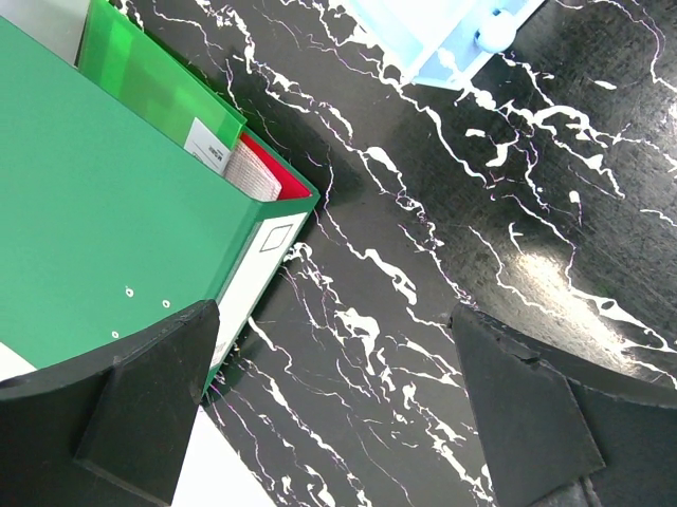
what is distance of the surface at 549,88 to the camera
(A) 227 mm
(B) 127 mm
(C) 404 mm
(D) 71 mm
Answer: A
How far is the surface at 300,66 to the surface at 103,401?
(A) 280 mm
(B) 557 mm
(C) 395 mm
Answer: A
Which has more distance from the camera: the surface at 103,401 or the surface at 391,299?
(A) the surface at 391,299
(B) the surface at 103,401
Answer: A
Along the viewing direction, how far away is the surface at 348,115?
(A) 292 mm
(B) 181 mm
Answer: A
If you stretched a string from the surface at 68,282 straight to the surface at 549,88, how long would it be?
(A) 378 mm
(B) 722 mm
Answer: A
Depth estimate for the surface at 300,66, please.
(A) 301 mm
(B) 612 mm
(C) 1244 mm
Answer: A
